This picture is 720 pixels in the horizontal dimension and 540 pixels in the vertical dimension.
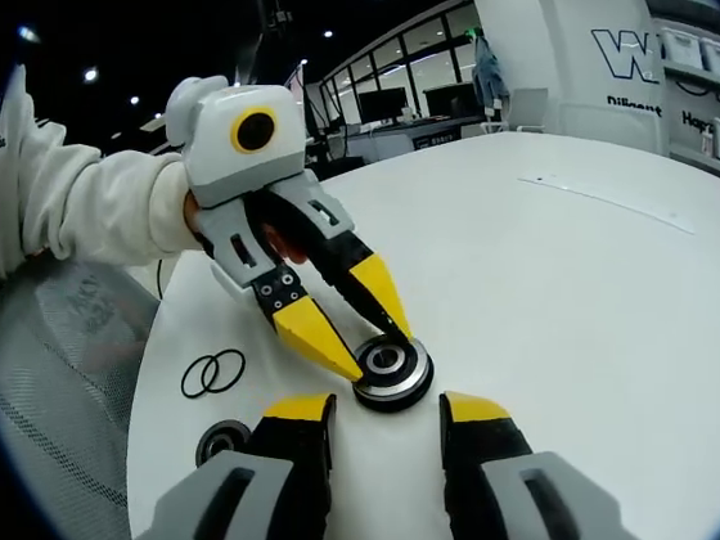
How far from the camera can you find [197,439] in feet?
0.421

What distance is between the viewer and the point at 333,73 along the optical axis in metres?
4.575

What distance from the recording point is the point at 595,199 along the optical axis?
0.248 m

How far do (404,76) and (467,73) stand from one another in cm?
124.9

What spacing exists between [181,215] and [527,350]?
0.827 feet

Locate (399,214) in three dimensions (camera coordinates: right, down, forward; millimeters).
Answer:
(51, -74, 350)

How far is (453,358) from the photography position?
14.3 cm

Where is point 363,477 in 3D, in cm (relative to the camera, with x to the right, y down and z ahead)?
(0.0, 9.4, 9.7)

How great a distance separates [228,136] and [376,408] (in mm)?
160

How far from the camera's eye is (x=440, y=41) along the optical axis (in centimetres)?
270.4

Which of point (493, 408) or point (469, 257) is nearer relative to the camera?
point (493, 408)

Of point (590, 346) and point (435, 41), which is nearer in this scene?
point (590, 346)

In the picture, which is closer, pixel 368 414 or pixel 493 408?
pixel 493 408

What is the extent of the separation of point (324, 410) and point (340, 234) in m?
0.095

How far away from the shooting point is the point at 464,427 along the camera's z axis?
6.9 centimetres

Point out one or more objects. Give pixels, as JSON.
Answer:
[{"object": "rings", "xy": [214, 370]}]

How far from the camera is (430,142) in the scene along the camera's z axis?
2.023 metres

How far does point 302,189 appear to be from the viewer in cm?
17.1
